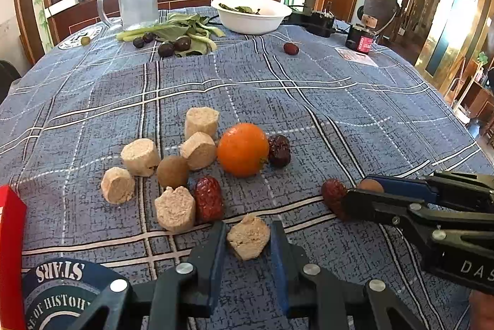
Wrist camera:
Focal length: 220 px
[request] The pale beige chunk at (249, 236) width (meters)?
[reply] 0.023 meters
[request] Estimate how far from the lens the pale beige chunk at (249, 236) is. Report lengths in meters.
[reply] 0.114 meters
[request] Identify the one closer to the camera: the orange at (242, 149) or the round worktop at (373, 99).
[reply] the orange
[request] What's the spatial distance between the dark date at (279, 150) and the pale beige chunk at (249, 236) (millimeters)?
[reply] 67 millimeters
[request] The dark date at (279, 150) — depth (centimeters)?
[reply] 15.3 centimeters
